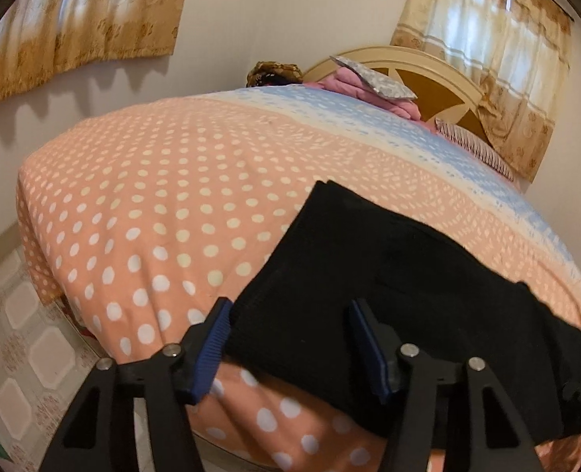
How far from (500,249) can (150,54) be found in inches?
58.99

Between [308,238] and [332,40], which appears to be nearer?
[308,238]

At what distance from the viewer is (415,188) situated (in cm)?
30.4

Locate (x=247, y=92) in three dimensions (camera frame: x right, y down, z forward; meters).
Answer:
(-0.119, -0.396, 0.584)

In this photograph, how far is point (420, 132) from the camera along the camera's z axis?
89.4 cm

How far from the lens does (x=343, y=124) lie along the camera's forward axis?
19.25 inches

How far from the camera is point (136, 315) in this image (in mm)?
98

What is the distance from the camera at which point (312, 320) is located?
10.2 centimetres

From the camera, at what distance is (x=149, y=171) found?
0.585ft

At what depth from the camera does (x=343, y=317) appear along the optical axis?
0.105 meters

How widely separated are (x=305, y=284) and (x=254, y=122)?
0.306m

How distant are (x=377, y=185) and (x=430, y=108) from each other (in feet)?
5.484

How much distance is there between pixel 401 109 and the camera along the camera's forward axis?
113.7 cm

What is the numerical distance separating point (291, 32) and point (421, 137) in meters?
1.481

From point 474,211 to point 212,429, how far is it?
0.438 meters

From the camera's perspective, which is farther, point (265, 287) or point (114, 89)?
point (114, 89)

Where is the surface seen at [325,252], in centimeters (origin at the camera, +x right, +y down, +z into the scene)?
(1.9, 0.9, 12.8)

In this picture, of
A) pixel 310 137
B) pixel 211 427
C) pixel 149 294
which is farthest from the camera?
pixel 310 137

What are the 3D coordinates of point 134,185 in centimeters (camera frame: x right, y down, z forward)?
(-12.2, -4.1, 16.0)

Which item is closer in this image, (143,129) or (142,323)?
(142,323)

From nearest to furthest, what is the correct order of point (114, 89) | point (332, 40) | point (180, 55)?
1. point (114, 89)
2. point (180, 55)
3. point (332, 40)

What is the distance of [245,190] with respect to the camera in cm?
19.1

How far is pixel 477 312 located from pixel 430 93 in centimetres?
183.3
